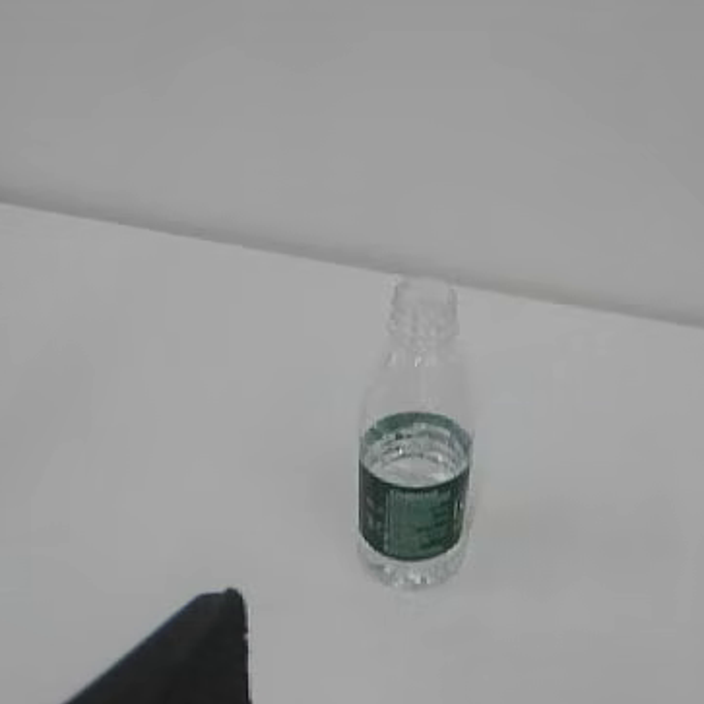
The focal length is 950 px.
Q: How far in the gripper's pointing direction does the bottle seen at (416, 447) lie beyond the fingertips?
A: I'd say 316 mm.
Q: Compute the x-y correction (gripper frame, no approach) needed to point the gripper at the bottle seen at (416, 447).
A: The sideways and vertical offset from the gripper's axis to the bottle seen at (416, 447) is 28 mm to the left and 127 mm down.
